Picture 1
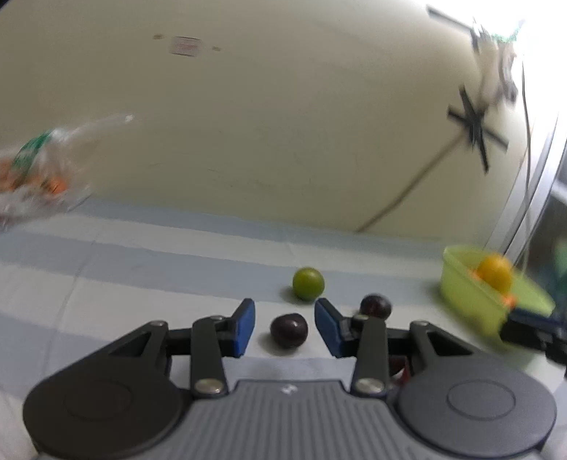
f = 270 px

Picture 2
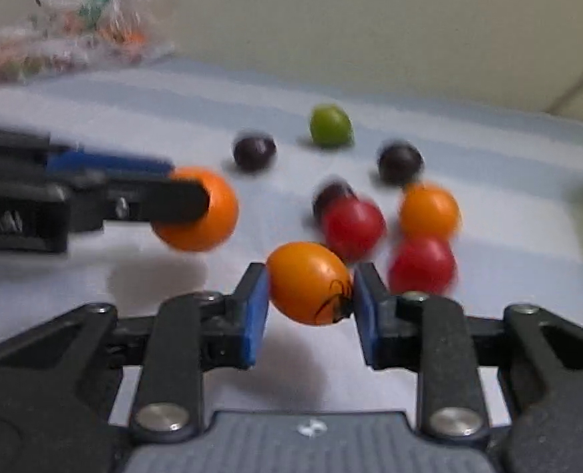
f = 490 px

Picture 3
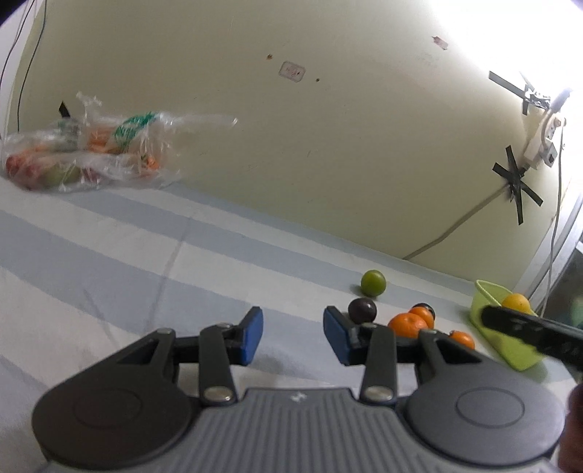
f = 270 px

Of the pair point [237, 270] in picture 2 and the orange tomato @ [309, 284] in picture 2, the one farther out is point [237, 270] in picture 2.
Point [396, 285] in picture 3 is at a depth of 0.35 m.
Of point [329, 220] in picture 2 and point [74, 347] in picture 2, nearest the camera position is point [74, 347] in picture 2.
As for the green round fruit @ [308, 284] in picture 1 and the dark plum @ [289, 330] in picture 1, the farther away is the green round fruit.
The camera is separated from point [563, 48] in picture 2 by 0.38 m.
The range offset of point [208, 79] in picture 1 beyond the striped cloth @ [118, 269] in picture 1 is 0.08 m.
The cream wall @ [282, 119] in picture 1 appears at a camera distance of 0.33 m.
